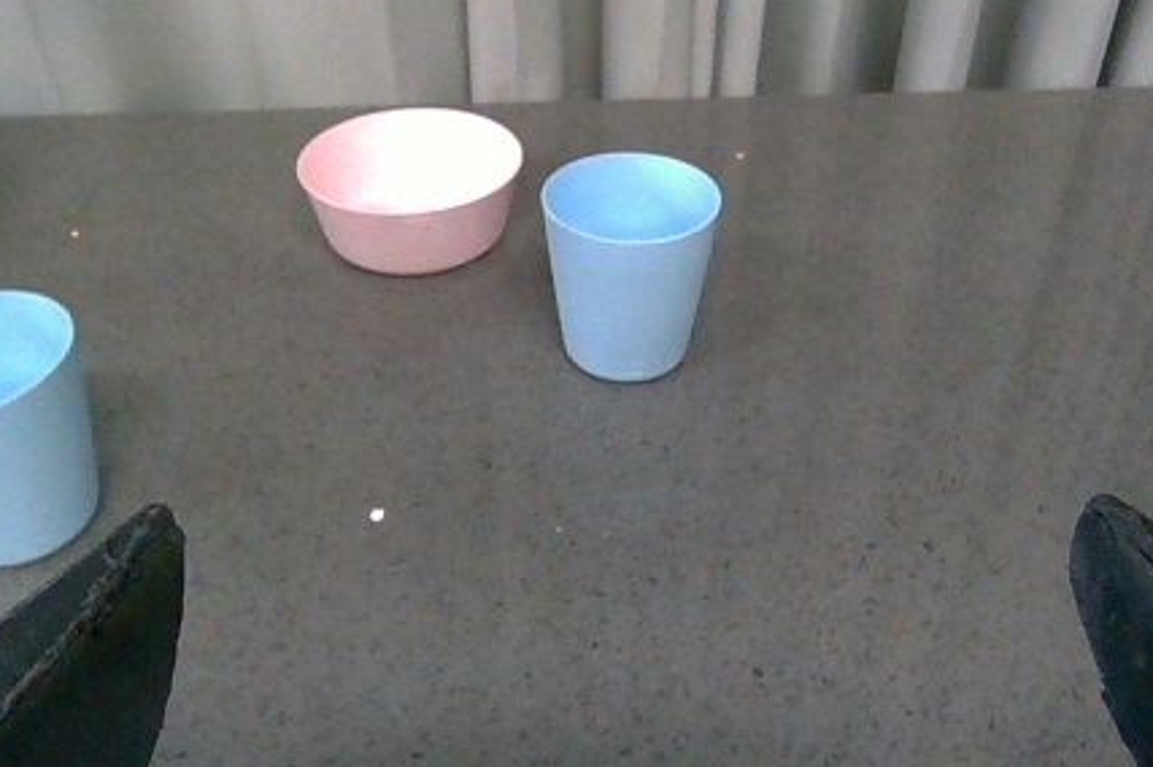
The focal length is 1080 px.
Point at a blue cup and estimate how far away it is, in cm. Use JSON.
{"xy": [627, 214], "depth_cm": 50.6}
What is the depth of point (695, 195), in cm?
47.9
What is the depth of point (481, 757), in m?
0.34
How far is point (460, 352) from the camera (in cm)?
50.9
